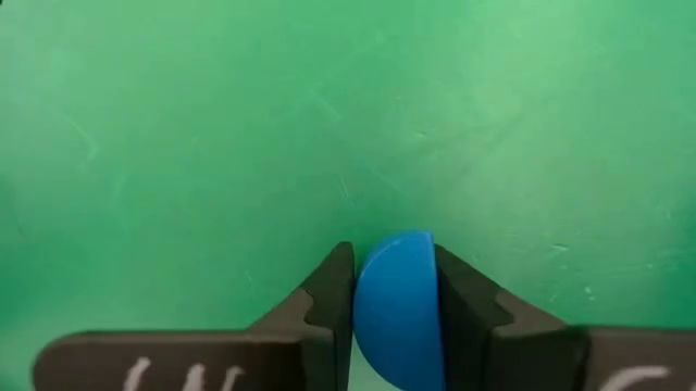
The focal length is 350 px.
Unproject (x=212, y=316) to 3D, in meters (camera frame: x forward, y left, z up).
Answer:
(0.110, 0.043, -0.037)

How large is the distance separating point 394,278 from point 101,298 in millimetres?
96

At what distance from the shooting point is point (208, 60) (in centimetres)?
11.5

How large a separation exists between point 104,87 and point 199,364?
0.12 meters

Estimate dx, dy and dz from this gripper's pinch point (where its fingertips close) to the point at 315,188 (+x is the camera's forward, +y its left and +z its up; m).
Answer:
(0.001, 0.021, 0.021)

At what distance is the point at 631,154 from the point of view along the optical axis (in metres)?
0.10

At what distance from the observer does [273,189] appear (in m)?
0.11

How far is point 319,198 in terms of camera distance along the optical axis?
0.360 feet

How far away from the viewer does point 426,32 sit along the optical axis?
0.362 ft

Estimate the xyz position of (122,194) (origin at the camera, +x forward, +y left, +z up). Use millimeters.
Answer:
(115, 74, 1)

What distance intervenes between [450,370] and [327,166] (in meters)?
0.07

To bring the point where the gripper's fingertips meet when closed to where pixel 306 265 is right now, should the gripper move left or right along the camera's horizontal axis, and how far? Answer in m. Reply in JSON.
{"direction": "left", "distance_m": 0.024}

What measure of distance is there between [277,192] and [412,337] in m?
0.06

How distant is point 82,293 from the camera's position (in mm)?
113

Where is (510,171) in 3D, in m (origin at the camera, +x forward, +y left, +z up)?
(0.106, -0.048, 0.008)

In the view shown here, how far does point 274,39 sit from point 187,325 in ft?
0.31

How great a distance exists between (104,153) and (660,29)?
177 mm

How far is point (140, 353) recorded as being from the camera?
36mm

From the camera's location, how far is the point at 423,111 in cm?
10.9

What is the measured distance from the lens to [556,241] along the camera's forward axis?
10.3 cm

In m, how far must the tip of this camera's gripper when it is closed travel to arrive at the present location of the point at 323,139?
0.04

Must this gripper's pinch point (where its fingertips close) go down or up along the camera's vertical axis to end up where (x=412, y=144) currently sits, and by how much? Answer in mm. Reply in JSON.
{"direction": "up", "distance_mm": 35}
